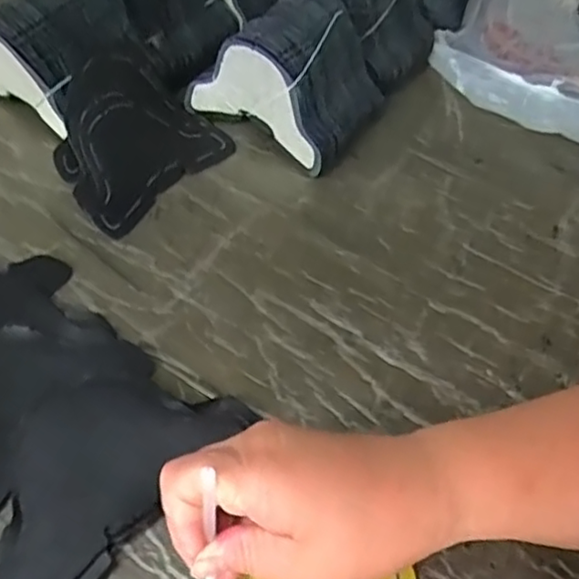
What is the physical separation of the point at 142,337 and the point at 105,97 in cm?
19.8

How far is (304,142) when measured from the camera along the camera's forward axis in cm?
51.0

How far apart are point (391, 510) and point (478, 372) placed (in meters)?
0.18

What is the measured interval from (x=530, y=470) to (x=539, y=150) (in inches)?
14.22

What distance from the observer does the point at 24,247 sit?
1.501 feet

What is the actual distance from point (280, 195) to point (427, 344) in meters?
0.17

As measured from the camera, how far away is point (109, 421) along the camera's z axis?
14.59 inches

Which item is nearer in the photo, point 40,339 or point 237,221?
point 40,339

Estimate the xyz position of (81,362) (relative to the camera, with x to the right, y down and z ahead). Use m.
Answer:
(-0.124, 0.044, 0.399)

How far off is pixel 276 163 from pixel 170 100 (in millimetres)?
103

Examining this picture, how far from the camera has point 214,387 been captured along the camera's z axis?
0.41 m

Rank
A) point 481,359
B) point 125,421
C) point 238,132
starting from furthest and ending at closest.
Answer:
point 238,132
point 481,359
point 125,421

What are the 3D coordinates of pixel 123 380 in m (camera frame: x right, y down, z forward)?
(-0.097, 0.053, 0.390)

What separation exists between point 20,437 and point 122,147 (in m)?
0.23

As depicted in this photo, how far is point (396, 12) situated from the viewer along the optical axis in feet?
1.89

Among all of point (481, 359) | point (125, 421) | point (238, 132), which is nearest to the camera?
point (125, 421)

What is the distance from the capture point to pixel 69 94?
19.46 inches

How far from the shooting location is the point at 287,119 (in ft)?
1.66

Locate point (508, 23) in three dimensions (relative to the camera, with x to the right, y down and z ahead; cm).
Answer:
(21.8, -26.5, 65.9)

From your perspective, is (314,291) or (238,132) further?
(238,132)

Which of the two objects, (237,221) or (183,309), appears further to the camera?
(237,221)

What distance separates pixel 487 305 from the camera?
46.0cm

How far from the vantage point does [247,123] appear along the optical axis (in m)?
0.55
